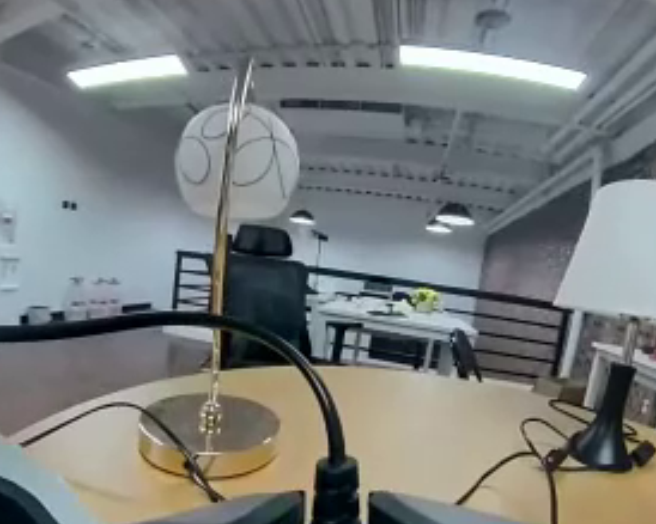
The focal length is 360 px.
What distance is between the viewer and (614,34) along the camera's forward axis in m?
1.837

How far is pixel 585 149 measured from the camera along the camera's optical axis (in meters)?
2.904

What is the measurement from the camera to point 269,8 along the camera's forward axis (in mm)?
2461

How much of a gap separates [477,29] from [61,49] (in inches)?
143.46

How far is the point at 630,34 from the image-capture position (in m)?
1.760

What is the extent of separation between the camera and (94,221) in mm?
3817

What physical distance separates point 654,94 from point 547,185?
189.9 cm

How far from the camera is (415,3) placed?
7.137 feet

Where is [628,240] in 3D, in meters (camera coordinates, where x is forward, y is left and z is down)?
(0.326, -0.328, -0.034)

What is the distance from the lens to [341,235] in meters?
4.960

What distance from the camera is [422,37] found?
250.4 cm

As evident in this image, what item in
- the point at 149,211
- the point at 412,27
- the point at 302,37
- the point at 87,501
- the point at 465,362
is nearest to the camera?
the point at 87,501

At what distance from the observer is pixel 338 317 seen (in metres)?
1.610

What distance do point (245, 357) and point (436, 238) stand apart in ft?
12.213

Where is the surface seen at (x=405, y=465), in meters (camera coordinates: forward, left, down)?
(0.334, -0.081, 0.213)

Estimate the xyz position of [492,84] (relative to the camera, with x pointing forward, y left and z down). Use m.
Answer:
(2.683, -1.303, -1.477)

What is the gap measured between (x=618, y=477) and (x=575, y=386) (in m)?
2.430

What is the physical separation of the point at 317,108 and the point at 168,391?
136.54 inches

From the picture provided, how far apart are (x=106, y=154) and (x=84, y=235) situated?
1000 mm

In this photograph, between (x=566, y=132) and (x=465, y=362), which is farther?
(x=566, y=132)

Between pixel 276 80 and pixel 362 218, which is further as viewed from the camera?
pixel 362 218

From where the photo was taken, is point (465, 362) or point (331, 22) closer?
point (465, 362)

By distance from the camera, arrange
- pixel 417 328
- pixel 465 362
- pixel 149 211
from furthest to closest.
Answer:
pixel 149 211
pixel 417 328
pixel 465 362
